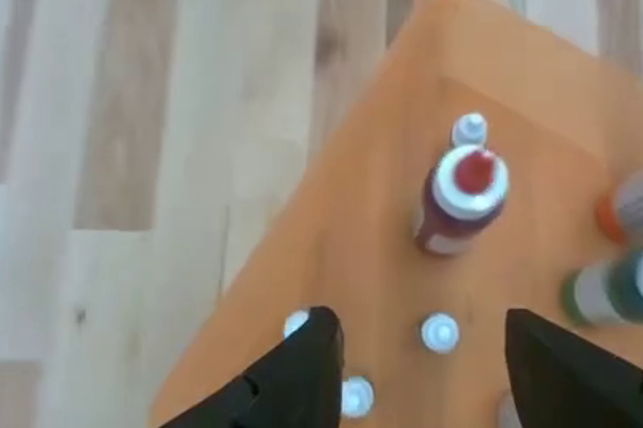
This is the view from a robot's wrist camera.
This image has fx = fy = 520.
Compared with the jaws, the pale bluish-white cap at pixel (440, 330) is off to the right.
Aligning the fingers with the pale bluish-white cap at pixel (440, 330), as seen in the wrist camera, takes a vertical move of 2.6 inches down.
